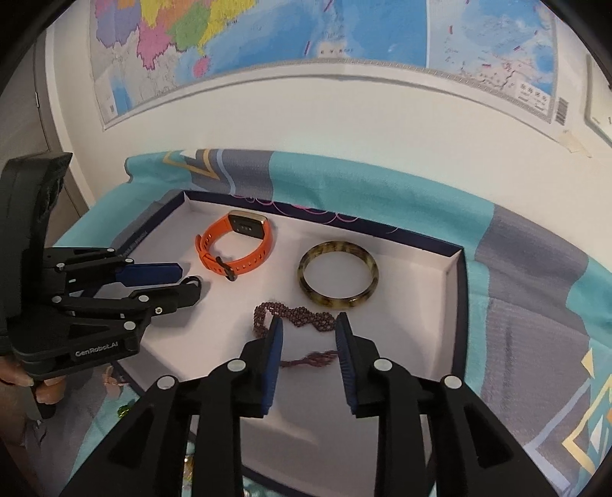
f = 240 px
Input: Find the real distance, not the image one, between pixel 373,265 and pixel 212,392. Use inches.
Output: About 5.7 in apart.
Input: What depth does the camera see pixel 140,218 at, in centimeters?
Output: The depth is 26.5 cm.
